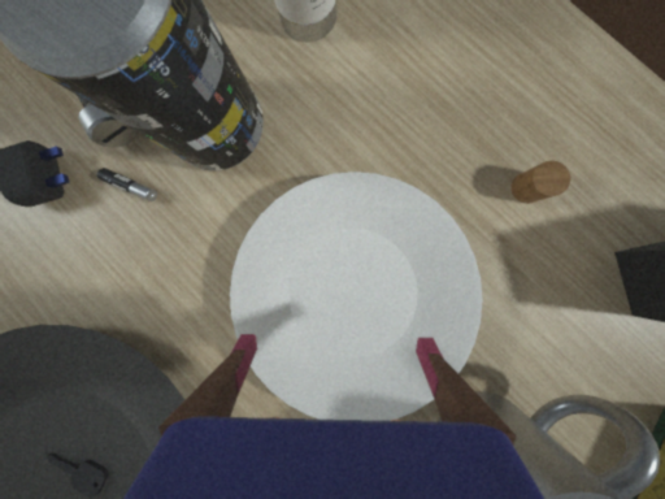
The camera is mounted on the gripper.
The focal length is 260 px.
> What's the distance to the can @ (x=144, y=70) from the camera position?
Roughly 101 mm
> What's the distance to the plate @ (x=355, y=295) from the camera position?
Roughly 187 mm
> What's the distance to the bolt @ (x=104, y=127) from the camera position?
Roughly 182 mm
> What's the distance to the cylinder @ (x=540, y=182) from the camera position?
Roughly 165 mm
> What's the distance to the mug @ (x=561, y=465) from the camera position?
Roughly 118 mm
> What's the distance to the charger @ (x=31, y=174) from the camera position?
Roughly 186 mm
